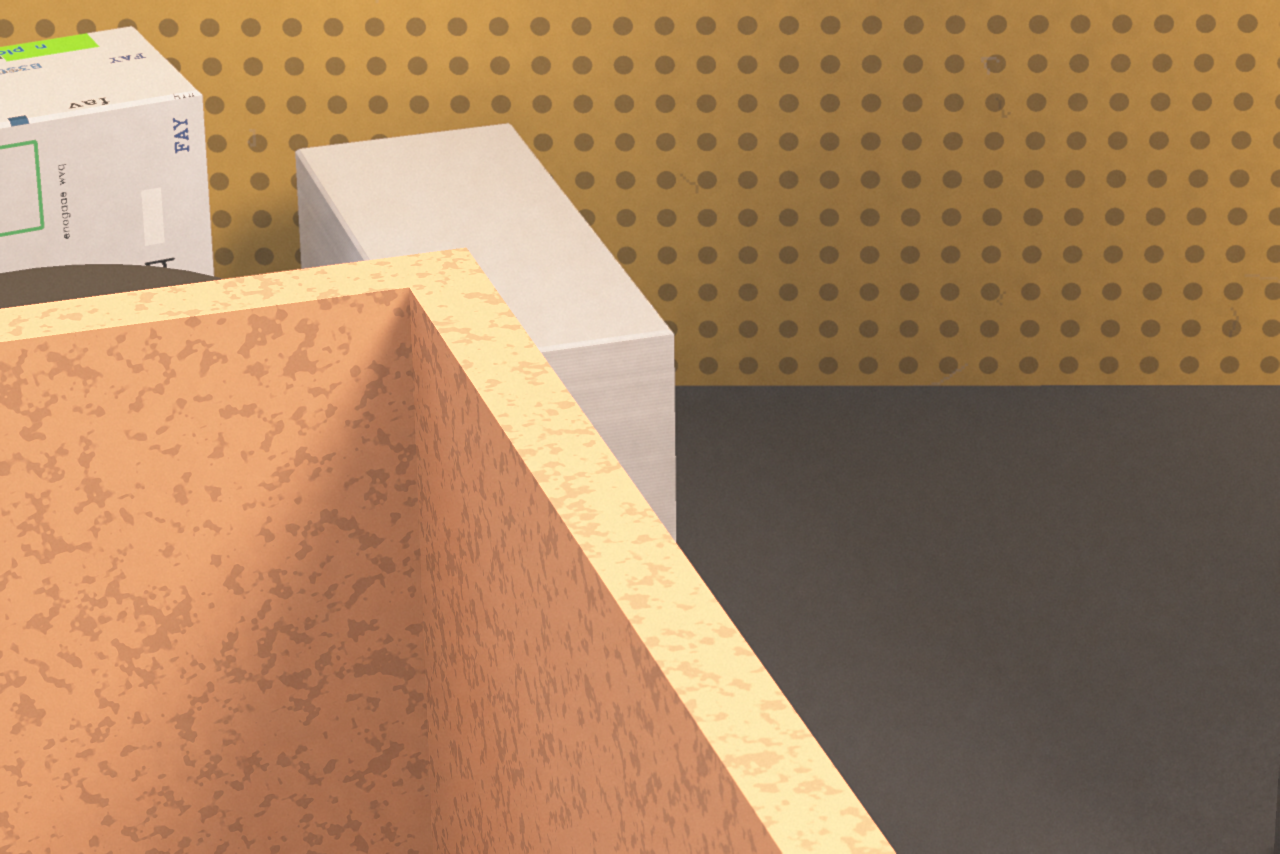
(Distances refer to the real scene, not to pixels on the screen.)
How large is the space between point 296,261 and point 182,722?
14.34 inches

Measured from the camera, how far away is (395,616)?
0.471 meters

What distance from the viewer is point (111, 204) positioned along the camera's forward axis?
74.6cm

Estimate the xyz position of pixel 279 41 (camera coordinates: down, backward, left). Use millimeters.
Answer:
(-77, -806, 72)

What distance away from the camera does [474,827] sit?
46.1 centimetres

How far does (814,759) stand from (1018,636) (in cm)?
38.1

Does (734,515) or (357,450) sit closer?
(357,450)

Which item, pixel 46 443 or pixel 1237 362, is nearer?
pixel 46 443

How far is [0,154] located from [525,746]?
330 millimetres

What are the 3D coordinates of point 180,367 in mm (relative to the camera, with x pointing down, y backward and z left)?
(-7, -450, 51)

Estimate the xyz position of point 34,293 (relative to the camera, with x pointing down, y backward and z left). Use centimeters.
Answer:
(-2.1, -62.9, 9.4)

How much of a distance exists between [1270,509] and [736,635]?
41.7 centimetres

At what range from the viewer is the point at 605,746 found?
15.64 inches

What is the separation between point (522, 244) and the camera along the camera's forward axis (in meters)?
0.744

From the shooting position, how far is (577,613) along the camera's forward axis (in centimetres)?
40.1

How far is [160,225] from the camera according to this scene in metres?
0.752

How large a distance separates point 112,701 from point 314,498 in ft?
0.109

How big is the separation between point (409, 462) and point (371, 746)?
37 mm

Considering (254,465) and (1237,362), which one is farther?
(1237,362)

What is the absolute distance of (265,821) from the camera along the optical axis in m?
0.477

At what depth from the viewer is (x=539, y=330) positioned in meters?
0.709
